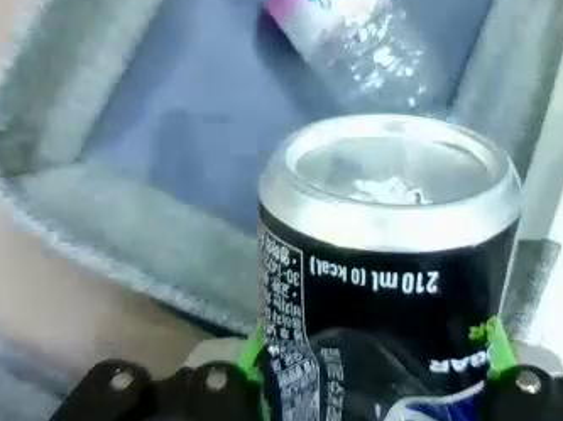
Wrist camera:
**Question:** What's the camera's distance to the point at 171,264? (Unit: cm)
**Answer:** 25

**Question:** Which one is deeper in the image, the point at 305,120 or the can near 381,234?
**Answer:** point at 305,120

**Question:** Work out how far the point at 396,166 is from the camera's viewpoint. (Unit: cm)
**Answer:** 13

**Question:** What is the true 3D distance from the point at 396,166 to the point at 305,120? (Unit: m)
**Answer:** 0.18

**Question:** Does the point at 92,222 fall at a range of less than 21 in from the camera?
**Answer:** yes

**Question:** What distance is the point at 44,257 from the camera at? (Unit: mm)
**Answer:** 286

